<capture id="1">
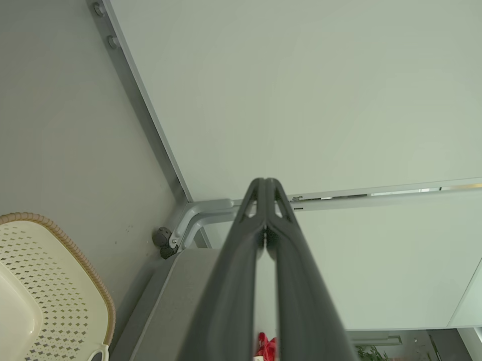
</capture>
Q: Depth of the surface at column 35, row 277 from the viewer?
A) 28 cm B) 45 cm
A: B) 45 cm
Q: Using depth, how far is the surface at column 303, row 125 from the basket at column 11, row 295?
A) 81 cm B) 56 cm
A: A) 81 cm
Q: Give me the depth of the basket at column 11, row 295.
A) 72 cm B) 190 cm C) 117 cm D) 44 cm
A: D) 44 cm
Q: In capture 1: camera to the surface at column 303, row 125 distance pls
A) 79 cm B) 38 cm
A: A) 79 cm
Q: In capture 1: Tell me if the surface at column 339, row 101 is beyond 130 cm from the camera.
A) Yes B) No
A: B) No
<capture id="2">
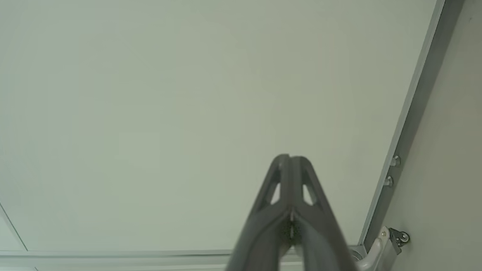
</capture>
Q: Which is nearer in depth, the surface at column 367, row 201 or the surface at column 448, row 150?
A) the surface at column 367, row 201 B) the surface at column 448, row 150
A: B) the surface at column 448, row 150
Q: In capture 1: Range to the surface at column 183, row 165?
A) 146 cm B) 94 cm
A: B) 94 cm
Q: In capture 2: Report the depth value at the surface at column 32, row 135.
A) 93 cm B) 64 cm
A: A) 93 cm
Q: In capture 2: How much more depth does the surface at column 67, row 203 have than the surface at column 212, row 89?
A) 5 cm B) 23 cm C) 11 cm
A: B) 23 cm
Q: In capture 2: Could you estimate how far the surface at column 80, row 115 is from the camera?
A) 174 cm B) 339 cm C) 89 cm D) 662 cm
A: C) 89 cm
